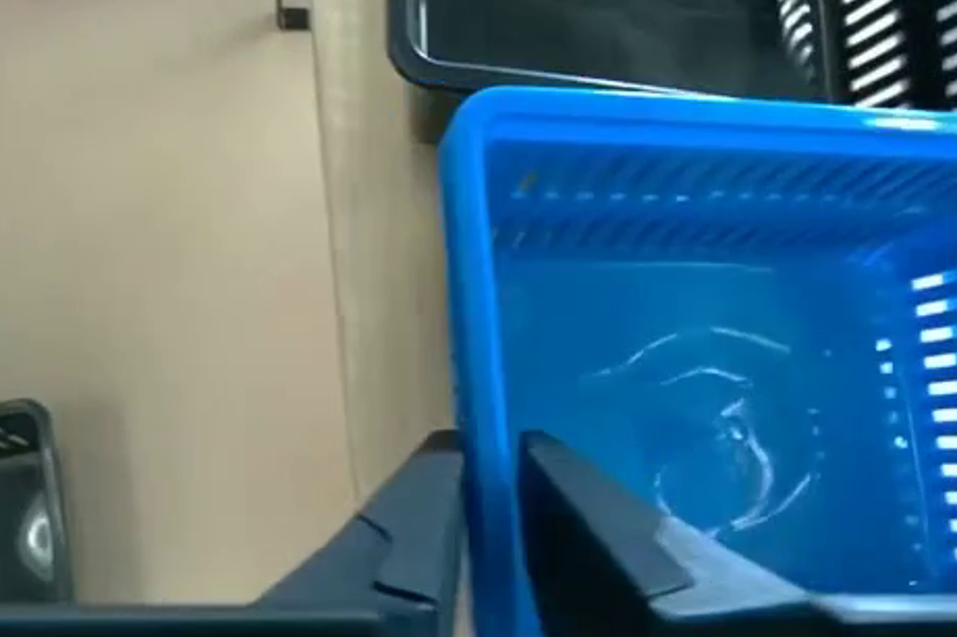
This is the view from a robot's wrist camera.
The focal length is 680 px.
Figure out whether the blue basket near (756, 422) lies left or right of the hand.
right
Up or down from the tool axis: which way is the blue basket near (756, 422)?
down
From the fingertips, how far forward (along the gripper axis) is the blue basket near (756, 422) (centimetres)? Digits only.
6.2
